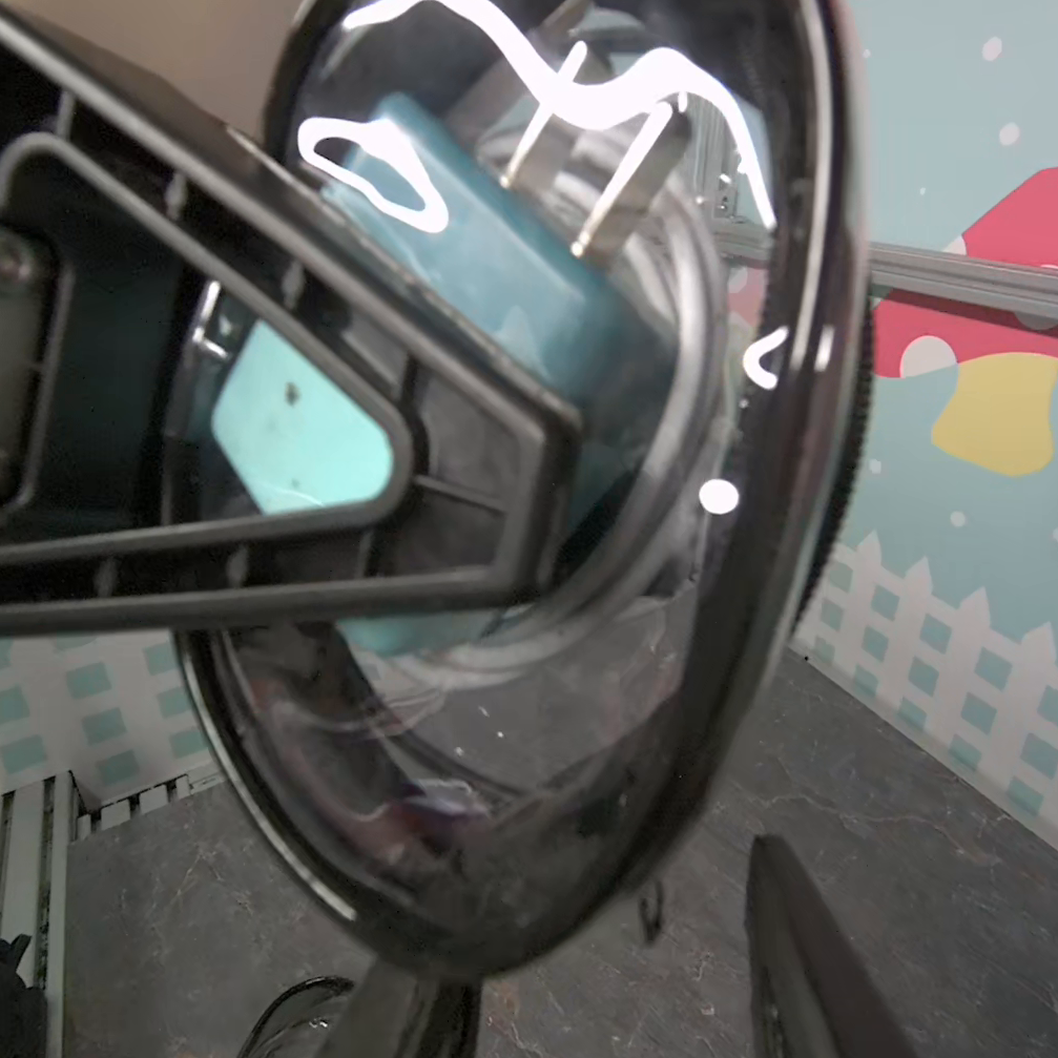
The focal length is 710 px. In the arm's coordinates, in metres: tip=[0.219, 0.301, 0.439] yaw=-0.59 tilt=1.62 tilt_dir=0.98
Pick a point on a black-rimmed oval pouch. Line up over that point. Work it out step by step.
Black-rimmed oval pouch: pixel (567, 70)
Spot straight below the gripper: below the image
Offset right in the image ≈ -0.007 m
Offset up in the image ≈ 0.012 m
Image right, in the arm's axes = (cos(yaw), sin(yaw)) = (cos(-0.59), sin(-0.59)) = (0.831, -0.556)
Image up, in the arm's axes = (-sin(yaw), cos(yaw)) = (0.556, 0.831)
Move = offset right · image right + offset up · image up = -0.007 · (0.831, -0.556) + 0.012 · (0.556, 0.831) = (0.001, 0.014) m
New position = tip + move = (0.219, 0.301) + (0.001, 0.014) = (0.220, 0.315) m
Distance to move = √(0.001² + 0.014²) = 0.014 m
Lined up before the move (within 0.02 m)? 0.014 < 0.02, so yes
